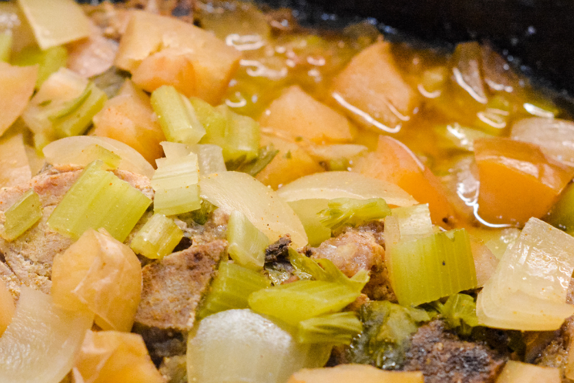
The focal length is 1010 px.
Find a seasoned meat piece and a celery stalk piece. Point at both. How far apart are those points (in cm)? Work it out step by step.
Seasoned meat piece: pixel (175, 296), depth ≈ 26.3 cm
Celery stalk piece: pixel (305, 300), depth ≈ 25.4 cm
Offset across the image ≈ 3.3 cm
Depth offset = 26.3 - 25.4 = 0.9 cm
Distance = √(offset across the image² + depth offset²) = √(3.3² + 0.9²) = 3.4 cm
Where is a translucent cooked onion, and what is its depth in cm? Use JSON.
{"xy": [243, 355], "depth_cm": 25.1}
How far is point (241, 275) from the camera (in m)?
0.264
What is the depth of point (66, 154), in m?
0.305
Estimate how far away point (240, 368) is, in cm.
25.0
